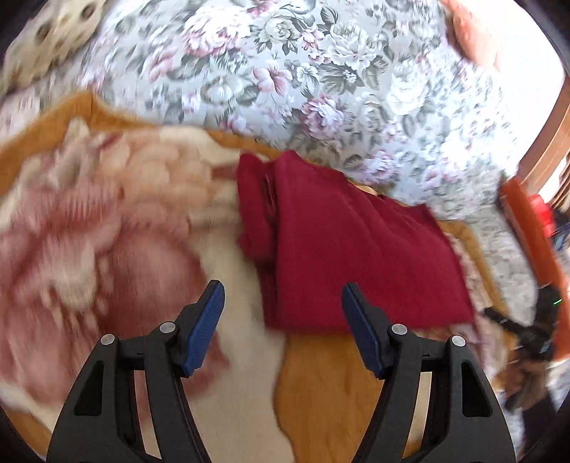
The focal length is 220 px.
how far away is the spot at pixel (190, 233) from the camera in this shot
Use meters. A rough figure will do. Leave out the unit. 0.18
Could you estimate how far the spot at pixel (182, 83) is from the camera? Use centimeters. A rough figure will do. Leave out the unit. 27
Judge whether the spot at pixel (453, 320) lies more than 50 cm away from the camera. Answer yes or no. No.
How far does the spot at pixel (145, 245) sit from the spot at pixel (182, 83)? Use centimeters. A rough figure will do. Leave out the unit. 29
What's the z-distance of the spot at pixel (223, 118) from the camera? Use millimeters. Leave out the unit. 323
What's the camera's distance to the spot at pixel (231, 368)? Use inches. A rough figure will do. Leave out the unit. 5
